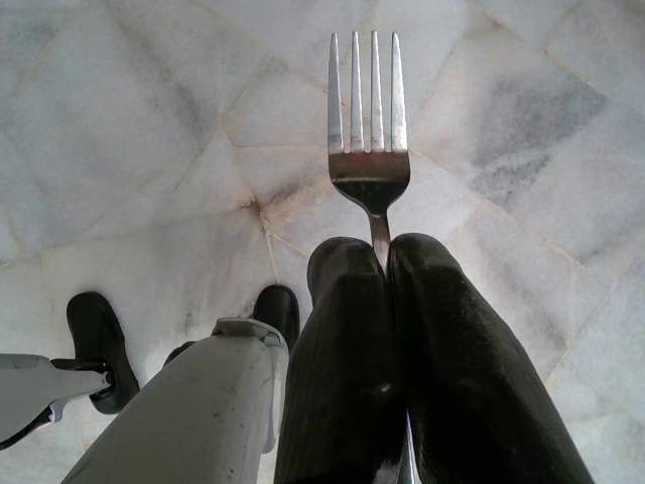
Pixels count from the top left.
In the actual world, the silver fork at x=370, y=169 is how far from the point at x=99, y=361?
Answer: 24.3 inches
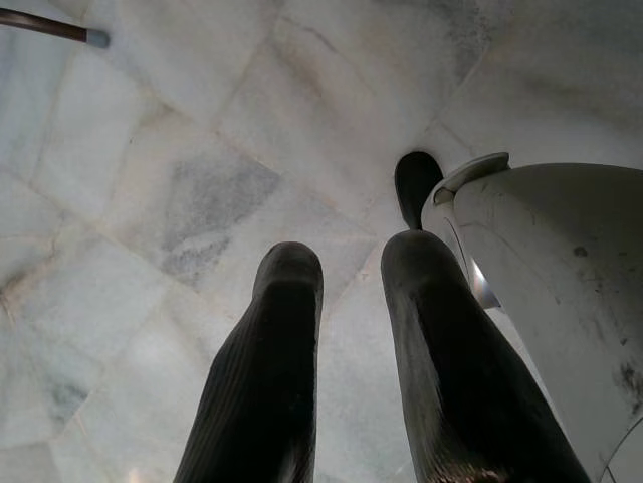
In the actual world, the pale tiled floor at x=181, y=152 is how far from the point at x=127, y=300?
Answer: 11.2 inches
